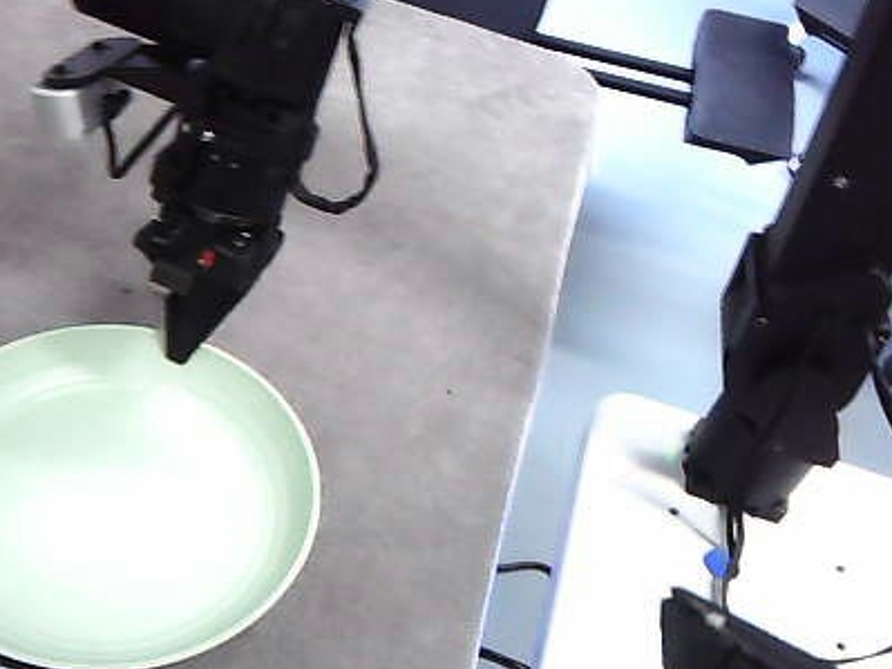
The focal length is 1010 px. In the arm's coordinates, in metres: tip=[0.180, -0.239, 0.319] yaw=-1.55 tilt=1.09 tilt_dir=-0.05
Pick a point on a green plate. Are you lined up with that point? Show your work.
Green plate: pixel (112, 497)
Going straight down, the gripper lands: below the picture
Error right in the picture ≈ -0.069 m
Error up in the picture ≈ 0.240 m
Picture right, in the arm's axes = (cos(yaw), sin(yaw)) = (cos(-1.55), sin(-1.55)) = (0.021, -1.000)
Picture up, in the arm's axes = (-sin(yaw), cos(yaw)) = (1.000, 0.021)
Move = error right × picture right + error up × picture up = -0.069 × (0.021, -1.000) + 0.240 × (1.000, 0.021) = (0.239, 0.074) m
New position = tip + move = (0.180, -0.239) + (0.239, 0.074) = (0.419, -0.165) m
Distance to move = √(0.239² + 0.074²) = 0.250 m
Lined up (within 0.02 m)? 0.250 ≥ 0.02, so no
